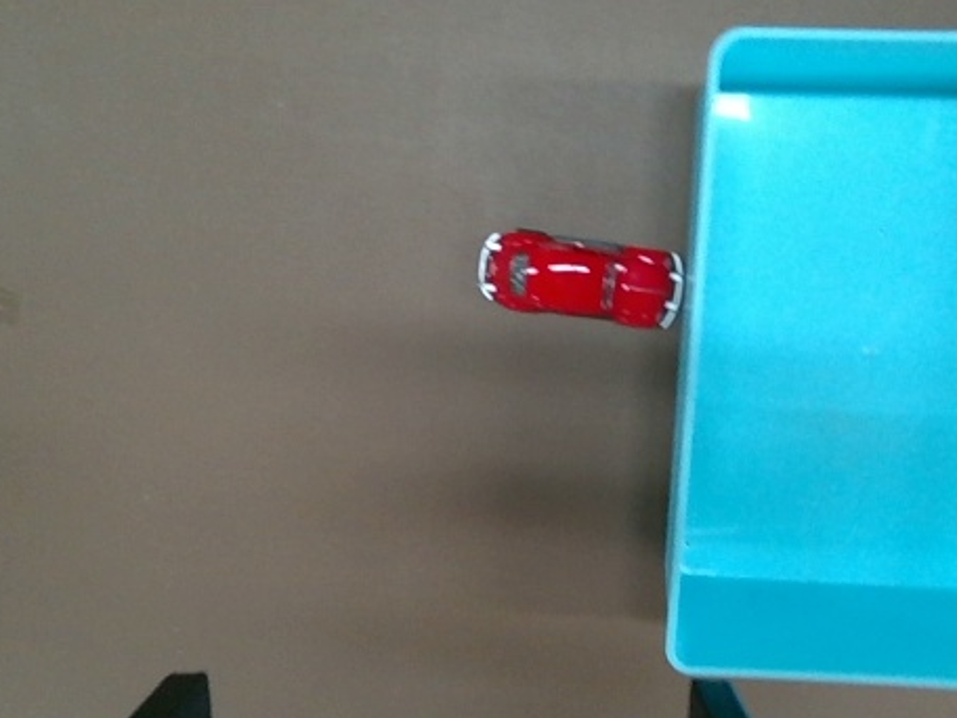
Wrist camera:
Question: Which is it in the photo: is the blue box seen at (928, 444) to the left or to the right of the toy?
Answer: Right.

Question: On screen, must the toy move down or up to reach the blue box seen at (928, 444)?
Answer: Down.

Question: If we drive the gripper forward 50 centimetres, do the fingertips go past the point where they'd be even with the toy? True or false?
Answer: True.

